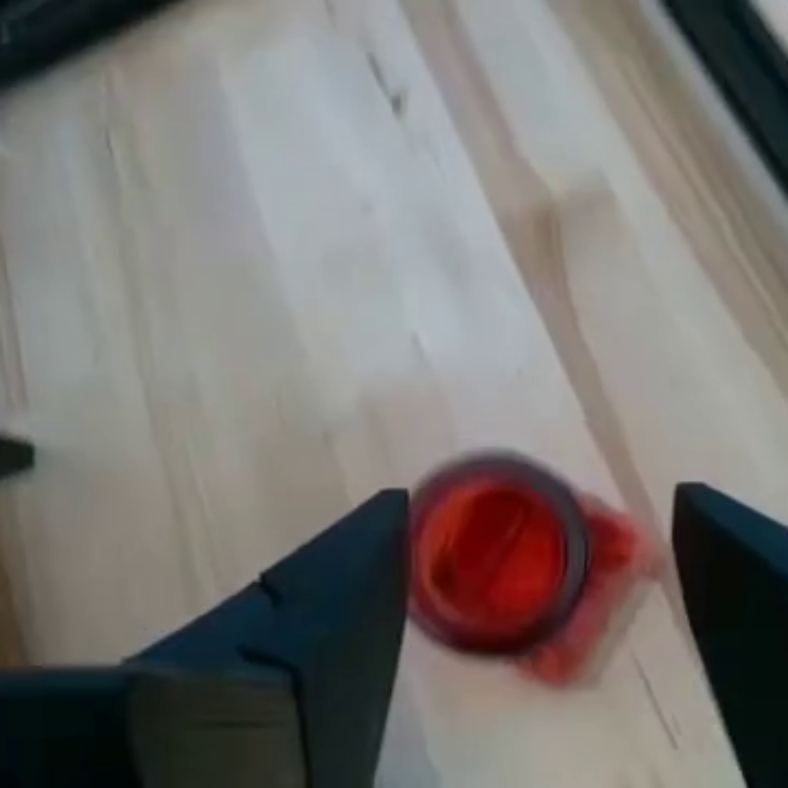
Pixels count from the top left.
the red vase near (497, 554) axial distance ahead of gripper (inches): 0.8
